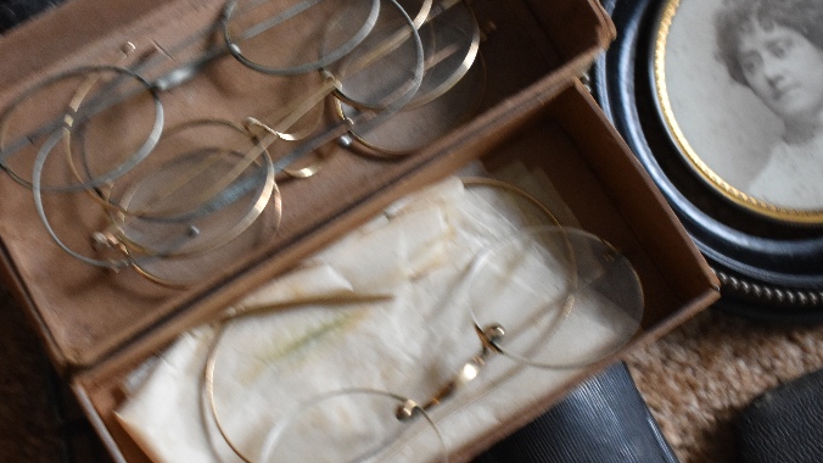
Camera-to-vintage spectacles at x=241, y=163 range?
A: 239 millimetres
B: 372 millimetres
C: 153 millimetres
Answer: B
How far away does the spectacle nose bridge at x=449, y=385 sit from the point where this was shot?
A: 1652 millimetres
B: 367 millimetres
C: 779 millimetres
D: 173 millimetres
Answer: B
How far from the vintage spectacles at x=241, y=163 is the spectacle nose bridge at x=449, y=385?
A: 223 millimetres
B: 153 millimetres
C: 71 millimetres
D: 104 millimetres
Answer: C
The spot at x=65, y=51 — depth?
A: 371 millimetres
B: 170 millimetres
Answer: A
